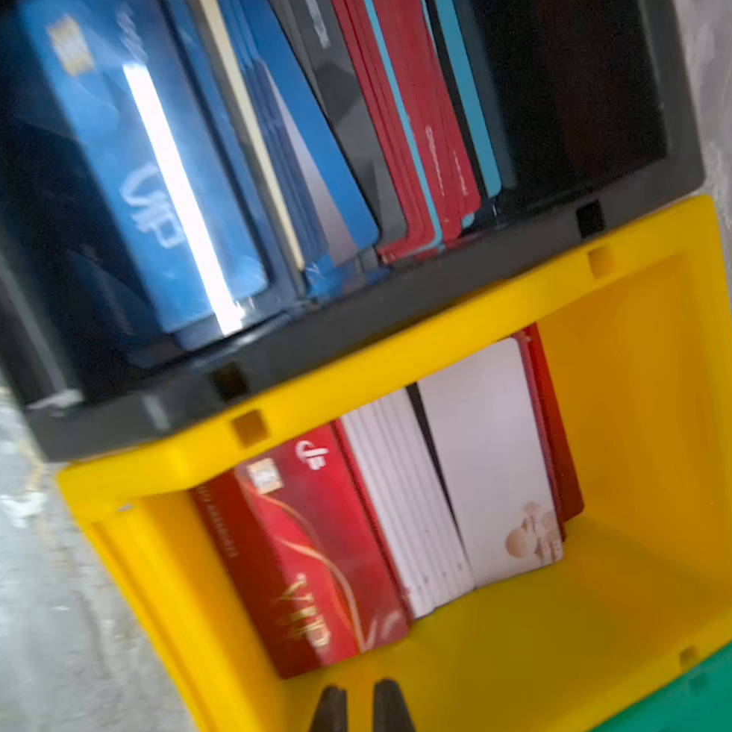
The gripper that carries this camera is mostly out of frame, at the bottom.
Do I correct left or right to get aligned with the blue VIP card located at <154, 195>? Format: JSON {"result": "left"}
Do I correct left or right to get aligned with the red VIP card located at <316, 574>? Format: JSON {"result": "left"}
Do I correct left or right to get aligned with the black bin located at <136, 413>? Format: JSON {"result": "left"}
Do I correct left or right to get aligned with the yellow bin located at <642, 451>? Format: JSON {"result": "right"}
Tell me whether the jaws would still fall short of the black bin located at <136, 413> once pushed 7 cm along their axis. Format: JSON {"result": false}
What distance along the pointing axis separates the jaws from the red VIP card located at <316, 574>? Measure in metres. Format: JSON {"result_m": 0.08}
